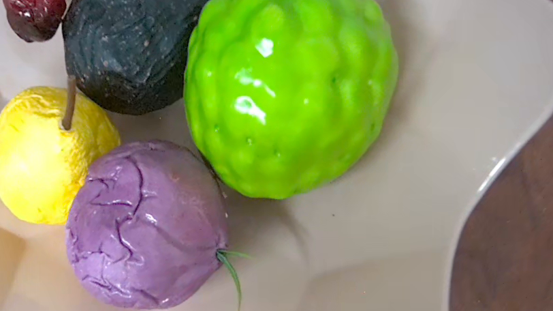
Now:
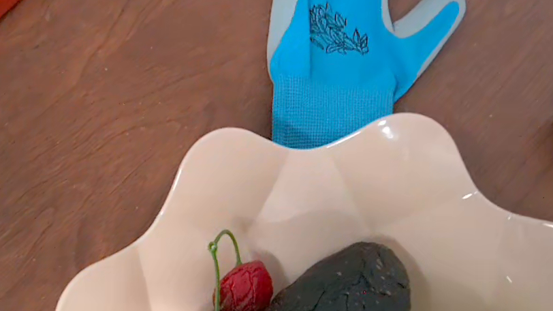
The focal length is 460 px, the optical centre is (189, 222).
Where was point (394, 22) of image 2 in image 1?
out of view
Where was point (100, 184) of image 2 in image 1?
out of view
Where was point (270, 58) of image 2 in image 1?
out of view
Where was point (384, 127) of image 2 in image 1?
out of view
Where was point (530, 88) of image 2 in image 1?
out of view
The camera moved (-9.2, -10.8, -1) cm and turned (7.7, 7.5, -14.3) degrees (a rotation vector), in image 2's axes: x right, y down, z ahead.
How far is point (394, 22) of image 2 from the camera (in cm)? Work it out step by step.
In image 1: out of view, so can't triangulate
Estimated depth ≈ 30.7 cm
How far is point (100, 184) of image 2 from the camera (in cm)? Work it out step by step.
In image 1: out of view, so can't triangulate
Estimated depth ≈ 29.0 cm
